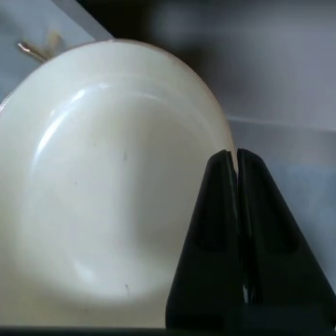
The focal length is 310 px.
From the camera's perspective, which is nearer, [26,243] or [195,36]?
[26,243]

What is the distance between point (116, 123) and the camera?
0.591ft

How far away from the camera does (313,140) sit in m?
0.69

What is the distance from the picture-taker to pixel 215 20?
1.754 feet

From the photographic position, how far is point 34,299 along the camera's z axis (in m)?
0.17

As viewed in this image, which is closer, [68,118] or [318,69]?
[68,118]

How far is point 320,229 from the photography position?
2.457 ft

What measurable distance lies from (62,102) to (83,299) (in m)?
0.11

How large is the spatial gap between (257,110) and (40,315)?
0.42 meters

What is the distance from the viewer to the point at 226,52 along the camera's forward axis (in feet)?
1.71

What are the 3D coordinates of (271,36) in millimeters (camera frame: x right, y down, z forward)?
(175, -222, 493)

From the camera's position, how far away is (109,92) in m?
0.18

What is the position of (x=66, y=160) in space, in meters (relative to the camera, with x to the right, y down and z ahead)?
(-0.058, -0.004, 0.189)

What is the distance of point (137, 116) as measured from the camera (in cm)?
17.5

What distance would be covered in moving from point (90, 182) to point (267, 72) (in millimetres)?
403

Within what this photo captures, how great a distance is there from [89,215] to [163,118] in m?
0.07

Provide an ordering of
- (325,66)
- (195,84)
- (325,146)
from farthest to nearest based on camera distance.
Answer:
(325,146), (325,66), (195,84)

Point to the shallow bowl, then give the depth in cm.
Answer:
[92,186], 18.4 cm
